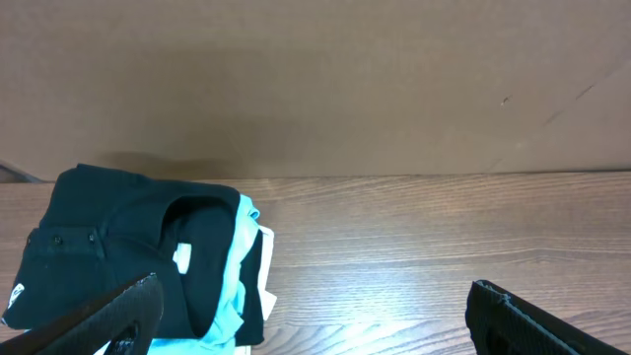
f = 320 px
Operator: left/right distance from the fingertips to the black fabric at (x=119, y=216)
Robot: 20.5 cm left to line up with the black fabric at (x=119, y=216).
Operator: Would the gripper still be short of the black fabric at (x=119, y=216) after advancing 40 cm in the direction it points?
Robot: No.
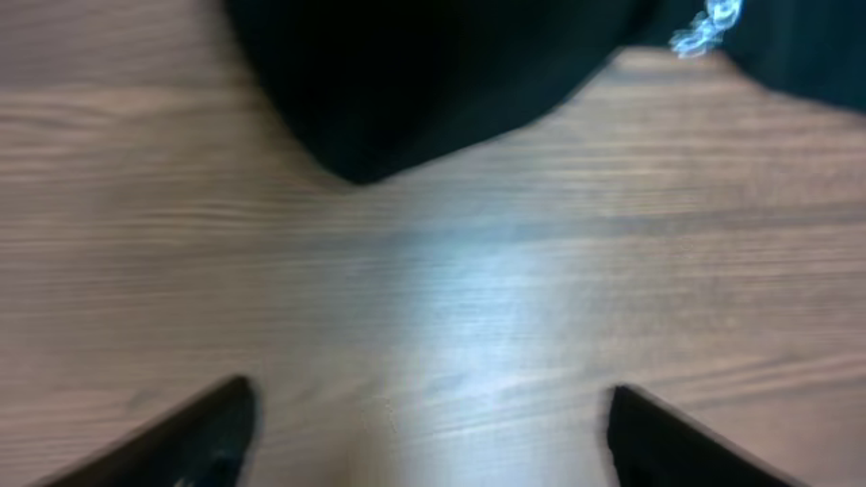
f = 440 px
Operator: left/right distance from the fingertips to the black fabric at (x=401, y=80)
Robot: 1.2 cm left to line up with the black fabric at (x=401, y=80).
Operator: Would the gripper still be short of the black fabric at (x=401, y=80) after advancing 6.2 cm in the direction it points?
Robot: Yes.
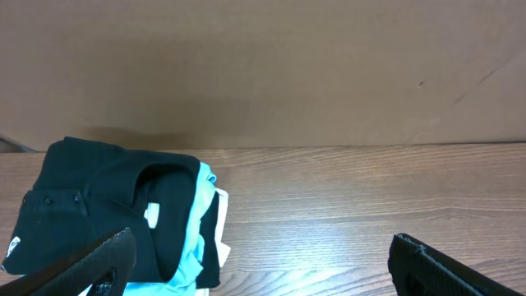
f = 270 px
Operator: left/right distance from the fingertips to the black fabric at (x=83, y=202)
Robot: 22.1 cm left to line up with the black fabric at (x=83, y=202).
